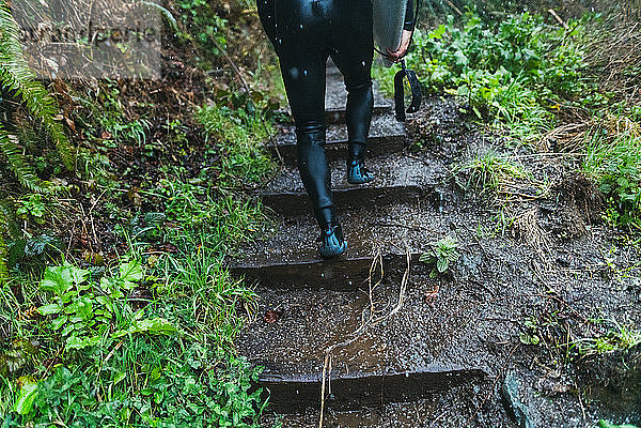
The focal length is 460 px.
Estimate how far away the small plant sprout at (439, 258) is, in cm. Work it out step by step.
Edges: (422, 262), (455, 238)
Real size ~ 22.7 cm
Apparent size = sqrt((455 - 422)**2 + (262 - 238)**2) = 41 px
Distance from the camera = focal length * real size / apparent size = 460 * 22.7 / 41 = 254.7 cm
